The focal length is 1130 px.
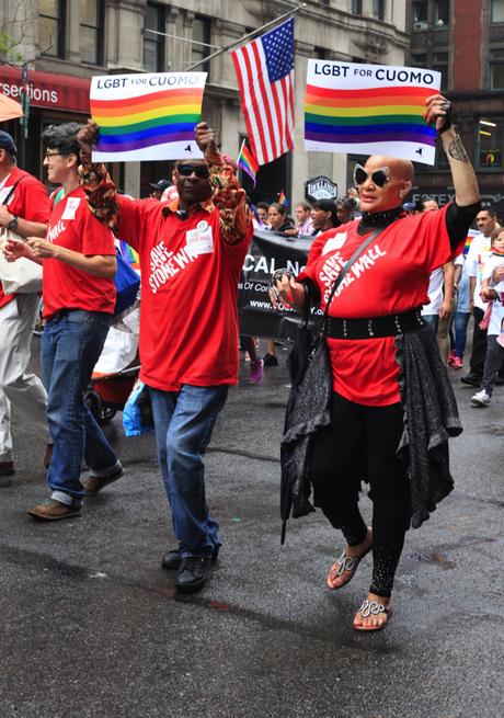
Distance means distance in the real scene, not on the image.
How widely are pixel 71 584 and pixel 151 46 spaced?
28465mm

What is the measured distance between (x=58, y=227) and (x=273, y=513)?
1999mm

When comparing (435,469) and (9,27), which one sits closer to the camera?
(435,469)

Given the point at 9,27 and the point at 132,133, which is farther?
the point at 9,27

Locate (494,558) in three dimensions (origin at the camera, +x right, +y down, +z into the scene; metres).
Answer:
(1.21, 0.99, 5.64)

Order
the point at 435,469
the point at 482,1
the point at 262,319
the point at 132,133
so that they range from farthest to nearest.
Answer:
the point at 482,1, the point at 262,319, the point at 132,133, the point at 435,469

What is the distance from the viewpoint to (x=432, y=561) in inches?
219

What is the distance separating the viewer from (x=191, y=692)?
154 inches

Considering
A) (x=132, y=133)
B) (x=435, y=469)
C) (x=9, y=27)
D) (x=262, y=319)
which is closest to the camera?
(x=435, y=469)

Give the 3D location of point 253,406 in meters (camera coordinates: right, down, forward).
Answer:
(0.02, 0.44, 10.62)

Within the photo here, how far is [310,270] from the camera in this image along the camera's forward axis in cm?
482

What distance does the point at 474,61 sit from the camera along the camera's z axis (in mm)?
61281

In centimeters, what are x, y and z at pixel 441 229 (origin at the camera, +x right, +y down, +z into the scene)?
(73, -50, 437)

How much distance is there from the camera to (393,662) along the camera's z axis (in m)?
4.23

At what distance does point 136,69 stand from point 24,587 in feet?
88.1

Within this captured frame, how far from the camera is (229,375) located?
5.11 metres

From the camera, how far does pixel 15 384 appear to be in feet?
23.3

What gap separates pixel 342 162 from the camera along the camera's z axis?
40.9 metres

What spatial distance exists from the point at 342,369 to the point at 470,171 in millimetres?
951

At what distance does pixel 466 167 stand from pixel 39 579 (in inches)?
103

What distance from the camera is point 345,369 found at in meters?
4.63

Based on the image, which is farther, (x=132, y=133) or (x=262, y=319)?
(x=262, y=319)

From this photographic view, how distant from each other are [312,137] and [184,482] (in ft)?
5.76
